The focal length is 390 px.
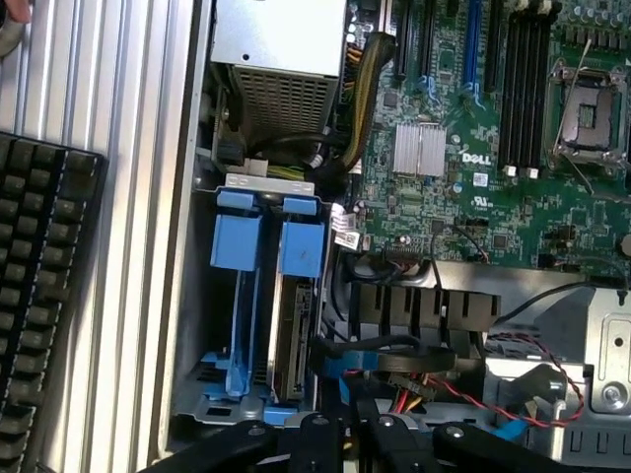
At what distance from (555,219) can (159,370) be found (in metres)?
0.34

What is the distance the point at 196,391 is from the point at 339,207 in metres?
0.15

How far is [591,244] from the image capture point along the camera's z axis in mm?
345

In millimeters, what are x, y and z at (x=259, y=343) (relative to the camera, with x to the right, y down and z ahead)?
(-34, 63, 238)

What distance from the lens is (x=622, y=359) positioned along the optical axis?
26.1 cm

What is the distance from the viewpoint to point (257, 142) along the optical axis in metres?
0.26

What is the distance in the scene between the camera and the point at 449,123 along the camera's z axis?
0.34 metres

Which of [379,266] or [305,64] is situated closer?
[305,64]

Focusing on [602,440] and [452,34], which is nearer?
[602,440]

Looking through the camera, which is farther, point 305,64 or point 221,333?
point 221,333

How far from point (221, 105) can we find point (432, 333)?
0.629ft

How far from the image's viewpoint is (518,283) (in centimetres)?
35.0

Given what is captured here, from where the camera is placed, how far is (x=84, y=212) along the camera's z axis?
0.32 meters

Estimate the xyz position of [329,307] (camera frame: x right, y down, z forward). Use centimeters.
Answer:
(1.2, 5.6, 32.6)

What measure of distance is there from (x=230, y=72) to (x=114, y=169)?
0.659ft

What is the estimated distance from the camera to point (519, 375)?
258 mm

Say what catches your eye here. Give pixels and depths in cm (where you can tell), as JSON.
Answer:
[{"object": "black keyboard", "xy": [39, 297], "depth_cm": 30.8}, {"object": "blue-ended black disk wire", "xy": [360, 360]}]

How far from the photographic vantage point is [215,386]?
0.721ft
